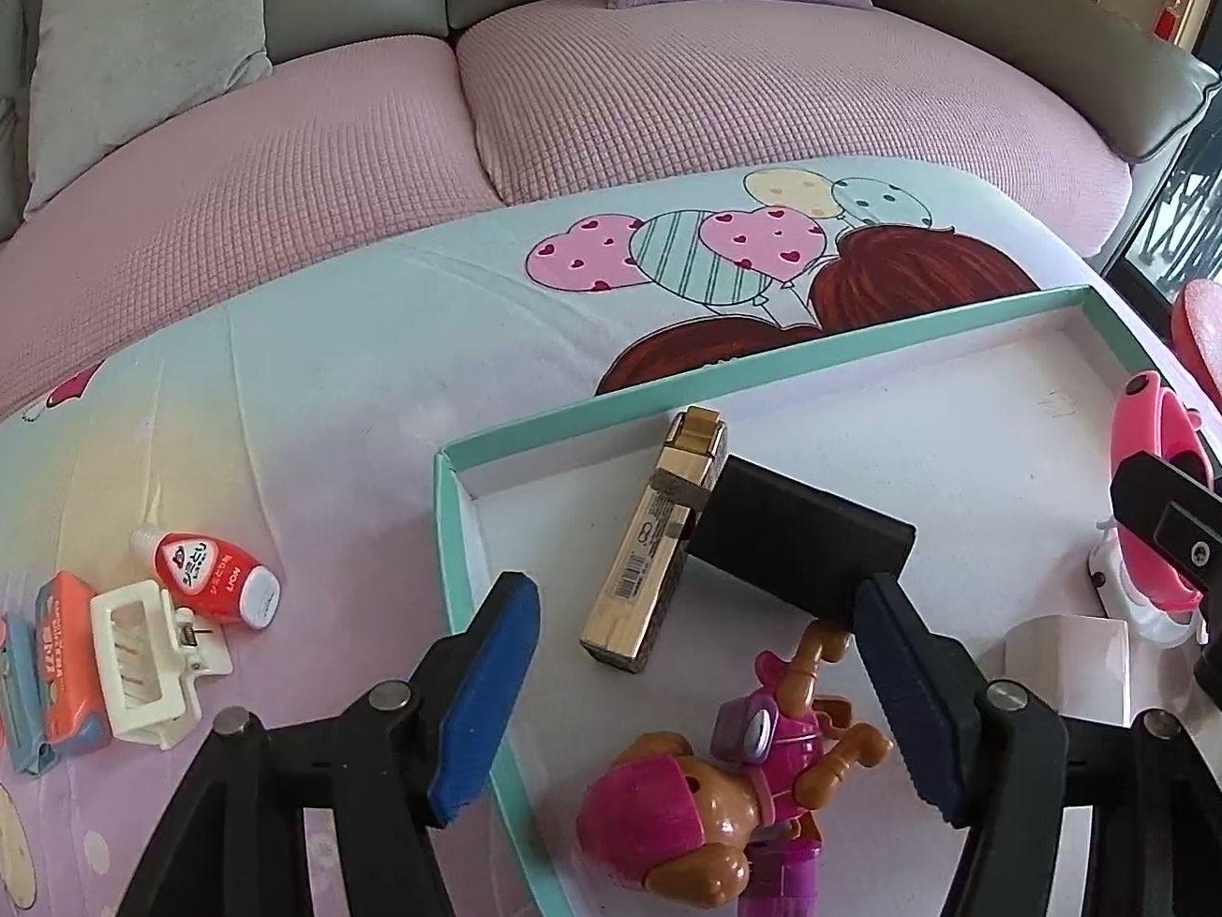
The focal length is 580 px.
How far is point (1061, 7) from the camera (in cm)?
55.3
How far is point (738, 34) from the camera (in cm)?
46.9
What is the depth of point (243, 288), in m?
0.256
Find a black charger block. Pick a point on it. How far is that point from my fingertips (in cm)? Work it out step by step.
Where the fingertips would meet: pixel (691, 587), depth ~ 13.1 cm
Black charger block: pixel (804, 546), depth ~ 13.3 cm
Forward = object depth - fingertip depth = 13.3 - 13.1 = 0.2 cm
Right of the fingertips ~ 2.7 cm
Down from the fingertips ~ -0.9 cm
Distance = sqrt(forward**2 + right**2 + down**2) = sqrt(0.2**2 + 2.7**2 + (-0.9)**2) = 2.9 cm
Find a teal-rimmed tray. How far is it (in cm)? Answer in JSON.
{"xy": [457, 532], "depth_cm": 15.1}
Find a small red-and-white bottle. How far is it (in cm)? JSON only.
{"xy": [214, 569], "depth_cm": 13.7}
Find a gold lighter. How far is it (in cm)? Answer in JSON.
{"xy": [659, 541], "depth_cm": 15.4}
